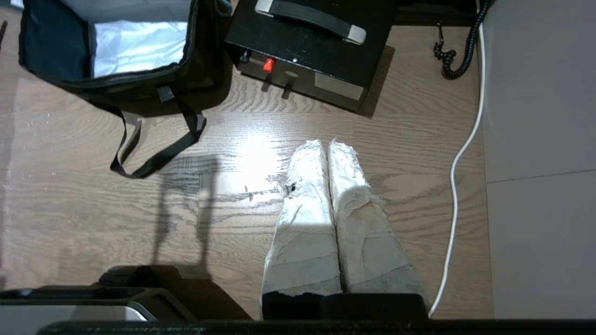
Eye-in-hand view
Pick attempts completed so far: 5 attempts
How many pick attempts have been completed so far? So far, 5 attempts have been completed.
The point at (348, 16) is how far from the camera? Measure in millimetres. 516mm.
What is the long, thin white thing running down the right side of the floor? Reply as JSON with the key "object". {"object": "cable"}
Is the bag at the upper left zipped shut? No, it's open.
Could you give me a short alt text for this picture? Gripper with cloth-wrapped fingers above a wood-look floor
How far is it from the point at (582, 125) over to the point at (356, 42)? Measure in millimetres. Just about 344mm.
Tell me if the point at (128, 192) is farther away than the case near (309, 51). yes
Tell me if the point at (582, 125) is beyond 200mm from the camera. yes
